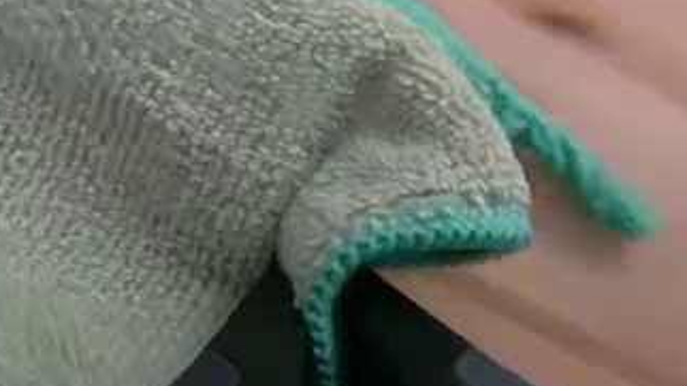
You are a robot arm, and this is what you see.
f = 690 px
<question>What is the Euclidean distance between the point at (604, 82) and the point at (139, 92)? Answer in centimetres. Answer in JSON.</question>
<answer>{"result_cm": 8.2}</answer>
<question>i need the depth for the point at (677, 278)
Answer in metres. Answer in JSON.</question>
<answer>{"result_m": 0.128}</answer>
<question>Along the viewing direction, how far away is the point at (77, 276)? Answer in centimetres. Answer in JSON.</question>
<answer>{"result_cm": 11.1}</answer>
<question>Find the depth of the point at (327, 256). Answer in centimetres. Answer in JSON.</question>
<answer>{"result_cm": 9.5}</answer>
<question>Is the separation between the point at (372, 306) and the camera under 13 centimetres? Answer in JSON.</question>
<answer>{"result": true}</answer>
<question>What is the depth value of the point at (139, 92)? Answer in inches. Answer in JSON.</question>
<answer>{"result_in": 4.3}</answer>
